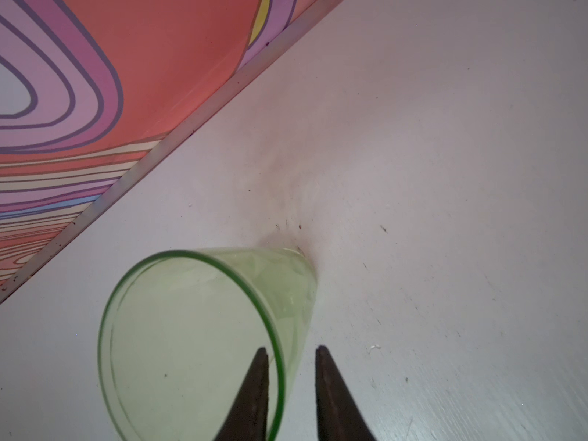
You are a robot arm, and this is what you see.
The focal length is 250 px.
[request] Of the two, point 282,29 and the white counter at 484,153, which one is farther back?
[reply] It would be point 282,29.
[request] Of the two, point 565,261 and point 215,171, which one is farther back?
[reply] It would be point 215,171.
[request] Of the two, point 529,266 and point 245,404, which one is farther back?
[reply] It would be point 529,266.
[request] Find the distance between point 511,32 and the camera.
[reply] That's 0.185 m.
